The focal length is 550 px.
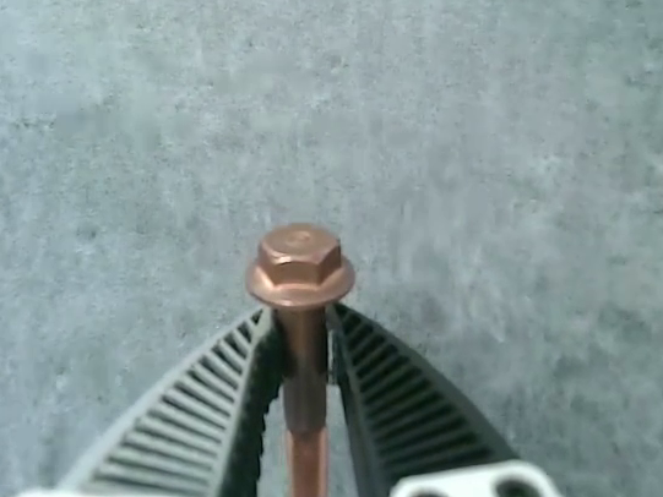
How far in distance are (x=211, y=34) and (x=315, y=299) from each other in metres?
0.19

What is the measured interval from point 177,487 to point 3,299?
14.7 centimetres

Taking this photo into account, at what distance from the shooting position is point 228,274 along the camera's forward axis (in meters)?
0.20

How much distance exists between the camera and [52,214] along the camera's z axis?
8.33 inches

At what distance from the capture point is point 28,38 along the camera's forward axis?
25.9 centimetres

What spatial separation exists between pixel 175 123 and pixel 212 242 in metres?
0.06

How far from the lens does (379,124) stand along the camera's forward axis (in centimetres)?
22.2

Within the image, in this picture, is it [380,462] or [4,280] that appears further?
[4,280]

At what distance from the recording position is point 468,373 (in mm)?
172

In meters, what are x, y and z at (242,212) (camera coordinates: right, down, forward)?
(-0.033, -0.013, 0.207)

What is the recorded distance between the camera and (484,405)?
0.17 meters

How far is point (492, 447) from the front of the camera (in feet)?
0.28

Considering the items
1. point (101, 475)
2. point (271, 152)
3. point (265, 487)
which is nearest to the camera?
point (101, 475)

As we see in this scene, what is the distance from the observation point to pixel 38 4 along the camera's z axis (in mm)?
270

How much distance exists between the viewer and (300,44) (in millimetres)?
246

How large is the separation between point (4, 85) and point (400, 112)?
0.17m

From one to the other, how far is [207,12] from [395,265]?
6.11 inches

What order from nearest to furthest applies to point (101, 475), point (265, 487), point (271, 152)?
point (101, 475), point (265, 487), point (271, 152)

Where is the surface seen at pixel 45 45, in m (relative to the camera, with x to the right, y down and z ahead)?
(-0.129, -0.092, 0.256)

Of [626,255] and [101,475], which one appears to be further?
[626,255]

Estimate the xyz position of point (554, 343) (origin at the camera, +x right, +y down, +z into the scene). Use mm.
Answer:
(71, 30, 175)

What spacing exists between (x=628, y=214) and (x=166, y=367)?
0.17 m
